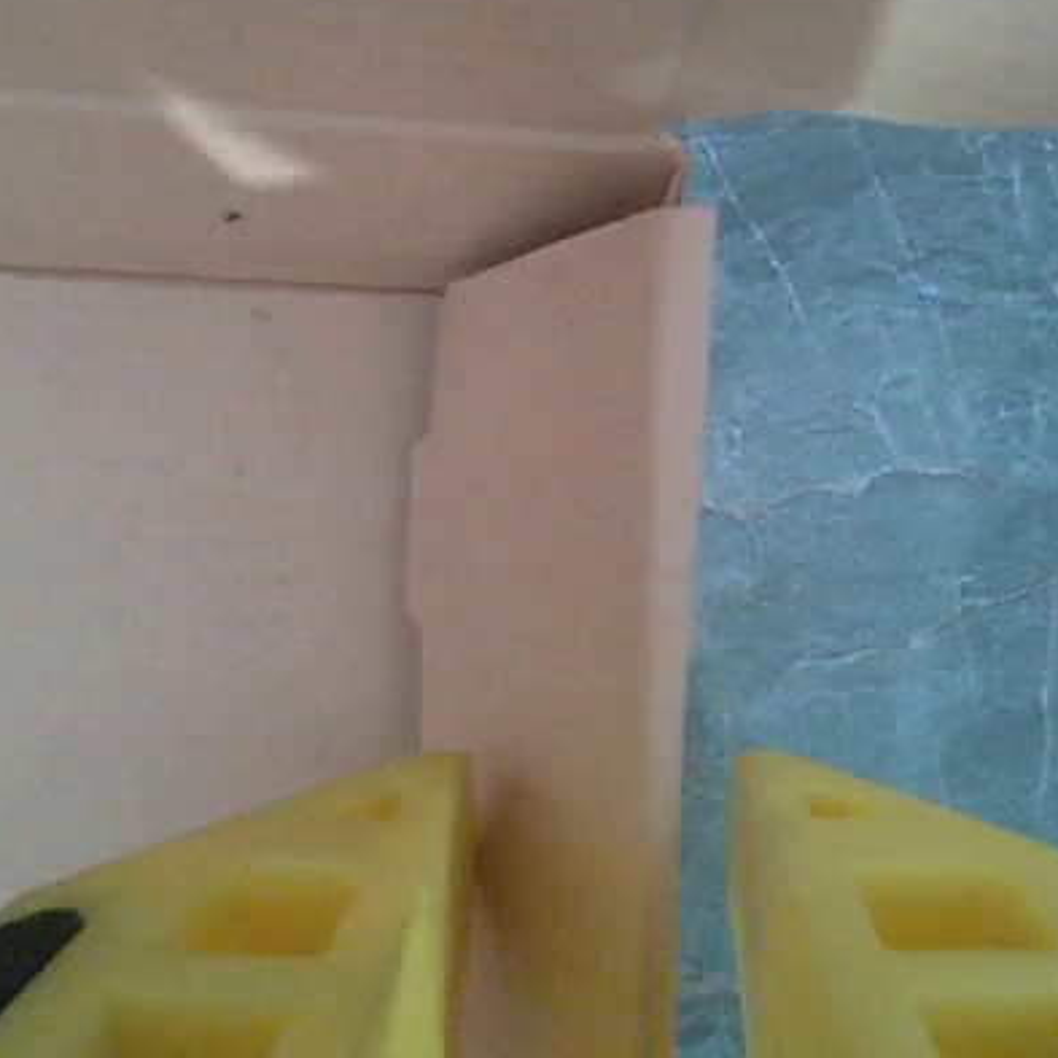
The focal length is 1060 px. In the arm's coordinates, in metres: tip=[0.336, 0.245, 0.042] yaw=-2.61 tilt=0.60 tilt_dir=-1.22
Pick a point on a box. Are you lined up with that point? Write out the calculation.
Box: at (41, 90)
Going straight down, the gripper lands at: (610, 799)
Gap right in the picture ≈ -0.042 m
Gap up in the picture ≈ 0.054 m
Picture right, in the arm's axes = (cos(yaw), sin(yaw)) = (cos(-2.61), sin(-2.61)) = (-0.862, -0.507)
Picture up, in the arm's axes = (-sin(yaw), cos(yaw)) = (0.507, -0.862)
Move = gap right × picture right + gap up × picture up = -0.042 × (-0.862, -0.507) + 0.054 × (0.507, -0.862) = (0.064, -0.025) m
New position = tip + move = (0.336, 0.245) + (0.064, -0.025) = (0.400, 0.220) m
Distance to move = √(0.064² + (-0.025)²) = 0.069 m
Lined up (within 0.02 m)? 0.069 ≥ 0.02, so no
